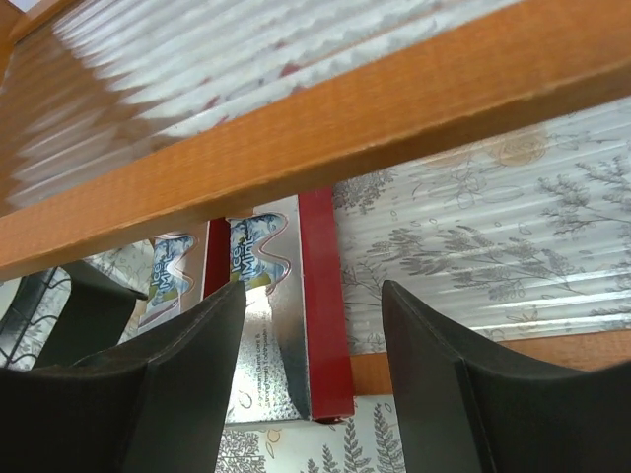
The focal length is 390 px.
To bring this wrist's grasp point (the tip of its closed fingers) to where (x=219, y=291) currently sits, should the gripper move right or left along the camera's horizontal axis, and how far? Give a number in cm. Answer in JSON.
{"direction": "left", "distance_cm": 3.1}

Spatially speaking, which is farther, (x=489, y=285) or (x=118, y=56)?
(x=489, y=285)

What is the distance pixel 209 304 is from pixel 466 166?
17.5 cm

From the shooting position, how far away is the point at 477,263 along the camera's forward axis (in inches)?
8.13

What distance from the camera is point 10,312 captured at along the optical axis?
1.199 feet

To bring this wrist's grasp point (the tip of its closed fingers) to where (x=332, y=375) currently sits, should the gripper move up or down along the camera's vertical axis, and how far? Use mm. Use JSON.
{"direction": "down", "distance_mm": 42}

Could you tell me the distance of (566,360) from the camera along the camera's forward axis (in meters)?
0.156

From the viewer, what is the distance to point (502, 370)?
6.8 centimetres

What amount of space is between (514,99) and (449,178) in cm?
17.6

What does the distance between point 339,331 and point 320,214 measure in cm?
6.3

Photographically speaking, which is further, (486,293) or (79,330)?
(79,330)

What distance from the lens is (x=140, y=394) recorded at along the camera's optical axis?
0.063 metres

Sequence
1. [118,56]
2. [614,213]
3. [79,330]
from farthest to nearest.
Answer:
[79,330] > [614,213] > [118,56]

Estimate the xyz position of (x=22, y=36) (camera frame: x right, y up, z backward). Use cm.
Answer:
(-14.2, 9.9, -18.6)

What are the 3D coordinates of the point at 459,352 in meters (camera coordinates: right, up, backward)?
(0.030, -0.023, -0.081)

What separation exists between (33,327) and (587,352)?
0.411m

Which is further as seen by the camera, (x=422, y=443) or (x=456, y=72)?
(x=422, y=443)

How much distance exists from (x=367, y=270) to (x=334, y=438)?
9.6 cm

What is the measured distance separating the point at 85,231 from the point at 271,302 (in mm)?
93

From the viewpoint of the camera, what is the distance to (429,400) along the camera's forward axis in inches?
3.44

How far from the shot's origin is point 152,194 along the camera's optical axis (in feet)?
0.308

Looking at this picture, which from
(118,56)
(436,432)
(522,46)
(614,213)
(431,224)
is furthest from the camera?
(431,224)

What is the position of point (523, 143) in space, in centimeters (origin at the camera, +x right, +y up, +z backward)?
(11.6, 5.5, -21.5)

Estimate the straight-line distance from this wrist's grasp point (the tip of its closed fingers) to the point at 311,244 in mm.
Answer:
45

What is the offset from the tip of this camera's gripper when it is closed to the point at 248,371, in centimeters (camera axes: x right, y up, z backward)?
(-2.9, -4.0, -2.4)

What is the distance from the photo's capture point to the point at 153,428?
0.067 m

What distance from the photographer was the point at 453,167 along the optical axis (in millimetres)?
230
